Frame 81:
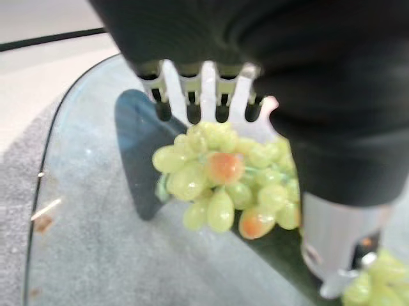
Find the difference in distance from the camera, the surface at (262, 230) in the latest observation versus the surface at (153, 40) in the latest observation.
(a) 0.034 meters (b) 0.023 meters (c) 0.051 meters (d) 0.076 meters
d
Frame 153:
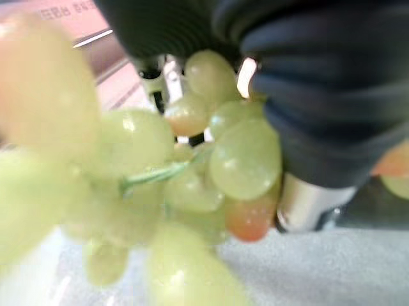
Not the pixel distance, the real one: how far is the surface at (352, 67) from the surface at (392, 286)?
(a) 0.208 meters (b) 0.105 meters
a
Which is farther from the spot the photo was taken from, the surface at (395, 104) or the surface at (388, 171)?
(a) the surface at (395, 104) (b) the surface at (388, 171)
b
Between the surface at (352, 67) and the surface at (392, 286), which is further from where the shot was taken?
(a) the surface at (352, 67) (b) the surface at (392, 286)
b
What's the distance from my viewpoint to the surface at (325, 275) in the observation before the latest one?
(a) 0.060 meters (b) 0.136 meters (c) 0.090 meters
a
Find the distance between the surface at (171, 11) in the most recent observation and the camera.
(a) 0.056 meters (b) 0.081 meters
a
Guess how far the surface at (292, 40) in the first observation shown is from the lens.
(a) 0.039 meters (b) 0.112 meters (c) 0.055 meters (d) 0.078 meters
a
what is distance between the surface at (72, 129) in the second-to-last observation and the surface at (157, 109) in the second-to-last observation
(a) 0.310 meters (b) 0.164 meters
b
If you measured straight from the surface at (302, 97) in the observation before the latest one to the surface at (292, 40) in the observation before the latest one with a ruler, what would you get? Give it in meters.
0.012 meters
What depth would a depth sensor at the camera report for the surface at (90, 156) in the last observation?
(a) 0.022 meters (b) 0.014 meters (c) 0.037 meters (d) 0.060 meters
d
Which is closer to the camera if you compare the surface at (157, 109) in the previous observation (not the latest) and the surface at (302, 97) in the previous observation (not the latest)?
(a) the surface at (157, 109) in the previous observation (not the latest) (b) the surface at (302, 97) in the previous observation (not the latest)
b
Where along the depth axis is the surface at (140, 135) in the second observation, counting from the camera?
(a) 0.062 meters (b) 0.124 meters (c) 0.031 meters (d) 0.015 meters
a
